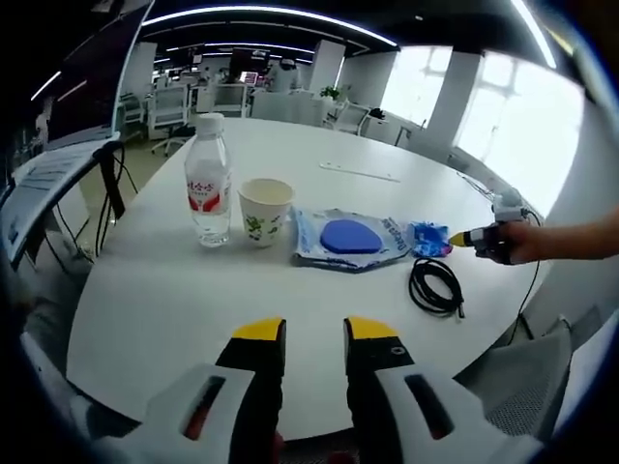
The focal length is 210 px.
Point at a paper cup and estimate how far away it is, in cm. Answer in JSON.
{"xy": [269, 210], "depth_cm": 24.4}
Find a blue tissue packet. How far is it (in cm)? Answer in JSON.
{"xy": [310, 253], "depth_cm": 28.7}
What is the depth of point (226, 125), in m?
0.780
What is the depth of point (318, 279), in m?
0.270
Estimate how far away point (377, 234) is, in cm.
36.7
